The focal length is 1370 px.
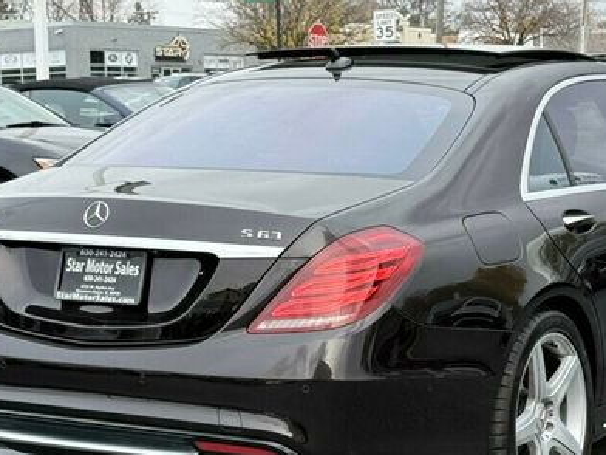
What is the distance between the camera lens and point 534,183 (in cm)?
459

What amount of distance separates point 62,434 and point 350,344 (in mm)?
902

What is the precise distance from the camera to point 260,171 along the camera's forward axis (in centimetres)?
437

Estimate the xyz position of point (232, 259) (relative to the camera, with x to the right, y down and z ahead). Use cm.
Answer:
(-20, 9, 386)

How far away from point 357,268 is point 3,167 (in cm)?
811

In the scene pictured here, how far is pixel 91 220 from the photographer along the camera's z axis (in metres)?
4.07

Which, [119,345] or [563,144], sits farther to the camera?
[563,144]

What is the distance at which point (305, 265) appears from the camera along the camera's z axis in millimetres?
3809

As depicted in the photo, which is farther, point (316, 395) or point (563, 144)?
point (563, 144)

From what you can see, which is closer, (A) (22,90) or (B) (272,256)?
(B) (272,256)

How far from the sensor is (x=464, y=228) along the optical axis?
4.16 metres

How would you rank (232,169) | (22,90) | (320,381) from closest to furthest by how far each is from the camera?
(320,381) → (232,169) → (22,90)

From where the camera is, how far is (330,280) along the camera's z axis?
3802 mm

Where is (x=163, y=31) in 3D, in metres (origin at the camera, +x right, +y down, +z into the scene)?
(-7.34, -10.27, 72.63)

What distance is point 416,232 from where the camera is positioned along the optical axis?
400cm

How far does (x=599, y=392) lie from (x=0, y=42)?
67.2 m

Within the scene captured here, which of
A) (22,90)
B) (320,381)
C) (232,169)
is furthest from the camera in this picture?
(22,90)

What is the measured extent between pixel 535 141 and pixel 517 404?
966 millimetres

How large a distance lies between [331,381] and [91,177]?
3.93ft

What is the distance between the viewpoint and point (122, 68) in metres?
70.2

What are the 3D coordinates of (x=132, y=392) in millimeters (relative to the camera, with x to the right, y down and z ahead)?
(-480, 463, 3868)

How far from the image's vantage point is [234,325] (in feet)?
12.5

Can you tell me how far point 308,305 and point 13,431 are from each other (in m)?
1.00
